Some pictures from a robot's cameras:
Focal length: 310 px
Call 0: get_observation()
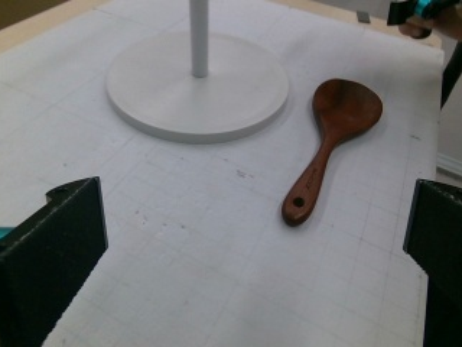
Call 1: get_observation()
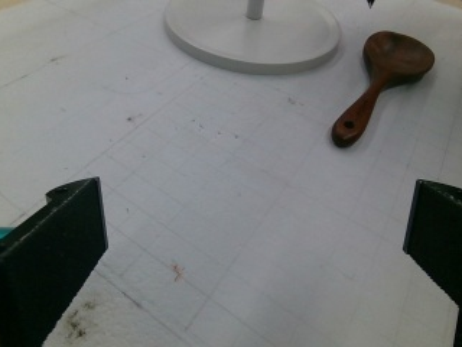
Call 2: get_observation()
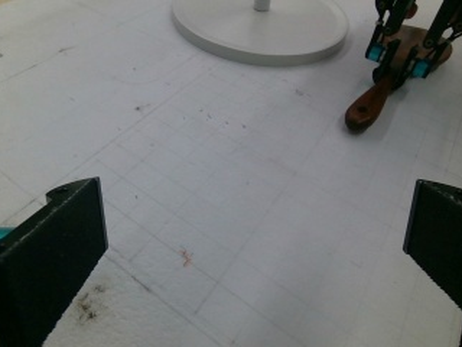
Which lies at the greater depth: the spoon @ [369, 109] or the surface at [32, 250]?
My answer is the spoon @ [369, 109].
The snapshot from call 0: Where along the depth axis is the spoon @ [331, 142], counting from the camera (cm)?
It's about 30.3 centimeters away.
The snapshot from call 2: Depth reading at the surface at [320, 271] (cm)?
It's about 18.6 centimeters away.
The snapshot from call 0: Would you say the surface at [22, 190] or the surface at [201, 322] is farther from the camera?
That would be the surface at [22, 190].
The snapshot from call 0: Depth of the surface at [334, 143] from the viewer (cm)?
About 30.3 centimeters.
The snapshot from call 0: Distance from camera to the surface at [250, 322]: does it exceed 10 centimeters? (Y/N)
Y
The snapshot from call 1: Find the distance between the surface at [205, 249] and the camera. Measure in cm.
Depth: 19.2 centimeters.
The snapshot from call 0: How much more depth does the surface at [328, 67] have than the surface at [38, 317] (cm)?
Depth difference is 36.2 centimeters.
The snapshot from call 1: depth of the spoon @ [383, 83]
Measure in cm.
I'd say 30.7 centimeters.
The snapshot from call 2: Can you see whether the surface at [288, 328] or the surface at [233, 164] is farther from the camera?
The surface at [233, 164] is the farther one.
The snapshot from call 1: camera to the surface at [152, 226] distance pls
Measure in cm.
Approximately 19.9 centimeters.
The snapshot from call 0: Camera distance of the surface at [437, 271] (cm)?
Approximately 8.2 centimeters.
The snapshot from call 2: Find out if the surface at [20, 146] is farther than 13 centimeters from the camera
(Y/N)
Y
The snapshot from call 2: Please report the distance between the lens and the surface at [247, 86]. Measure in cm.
Roughly 29.6 centimeters from the viewpoint.
